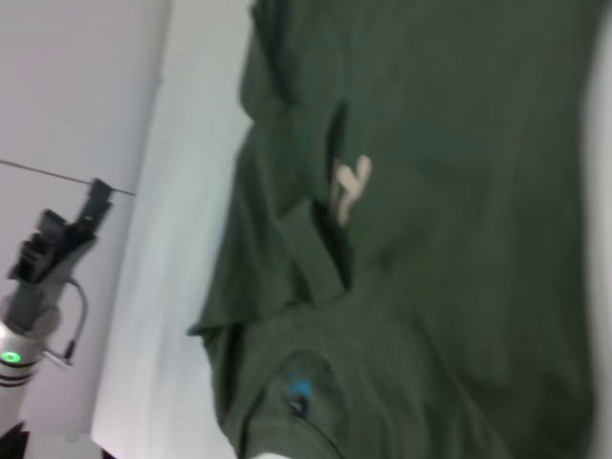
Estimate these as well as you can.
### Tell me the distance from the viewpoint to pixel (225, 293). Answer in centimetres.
51.1

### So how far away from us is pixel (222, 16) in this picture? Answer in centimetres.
77.9

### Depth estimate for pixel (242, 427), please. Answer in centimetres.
48.6

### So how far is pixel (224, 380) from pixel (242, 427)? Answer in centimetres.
5.5

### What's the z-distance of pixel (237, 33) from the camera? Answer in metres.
0.709

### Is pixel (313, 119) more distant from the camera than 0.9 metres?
No.

